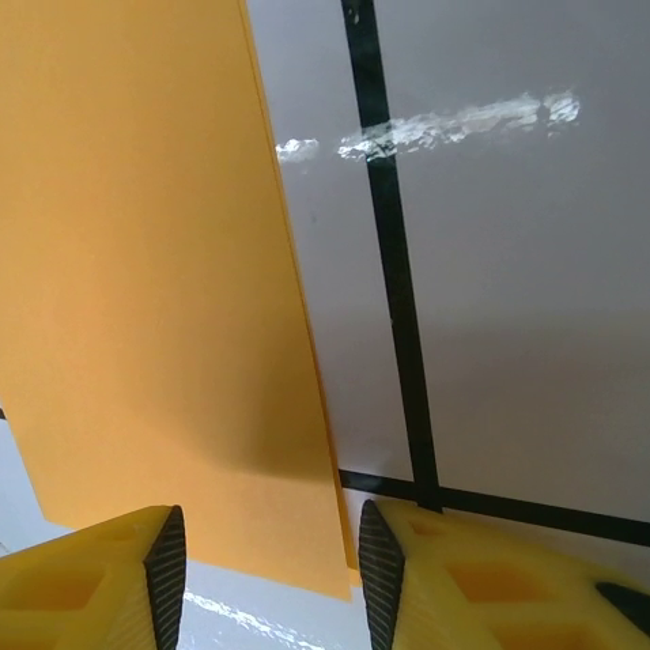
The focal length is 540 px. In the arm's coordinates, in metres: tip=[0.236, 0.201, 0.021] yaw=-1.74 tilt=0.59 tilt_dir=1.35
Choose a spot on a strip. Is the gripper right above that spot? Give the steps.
Strip: at (392, 207)
Going straight down, the gripper lands at: (303, 493)
Offset right in the picture: about 0.014 m
Offset up in the picture: about 0.055 m
Picture right, in the arm's axes = (cos(yaw), sin(yaw)) = (cos(-1.74), sin(-1.74)) = (-0.168, -0.986)
Picture up, in the arm's axes = (-sin(yaw), cos(yaw)) = (0.986, -0.168)
Move = offset right * picture right + offset up * picture up = 0.014 * (-0.168, -0.986) + 0.055 * (0.986, -0.168) = (0.052, -0.023) m
Target = tip + move = (0.236, 0.201) + (0.052, -0.023) = (0.288, 0.178) m
Distance to move = sqrt(0.052^2 + (-0.023)^2) = 0.057 m
Lined up (within 0.02 m)? 0.057 >= 0.02, so no
